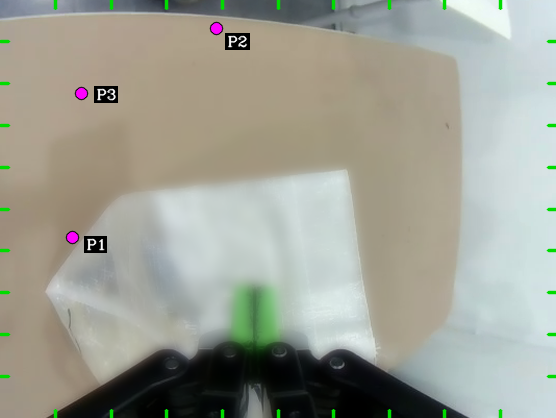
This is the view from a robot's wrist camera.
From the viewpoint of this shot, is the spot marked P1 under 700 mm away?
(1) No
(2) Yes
2
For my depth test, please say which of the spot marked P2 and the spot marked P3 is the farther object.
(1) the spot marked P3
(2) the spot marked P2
2
